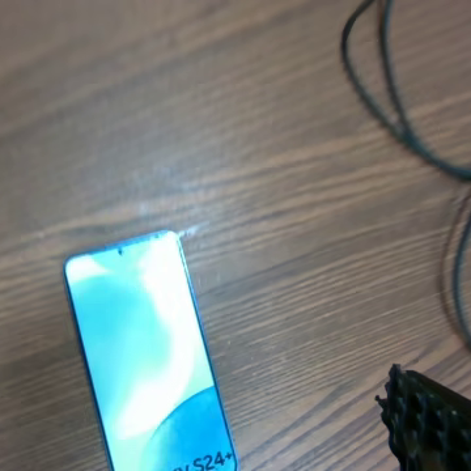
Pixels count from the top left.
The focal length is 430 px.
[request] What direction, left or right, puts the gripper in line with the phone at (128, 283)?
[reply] Left.
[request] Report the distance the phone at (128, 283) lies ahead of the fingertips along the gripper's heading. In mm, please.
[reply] 155 mm.
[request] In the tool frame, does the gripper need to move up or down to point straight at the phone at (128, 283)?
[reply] Down.
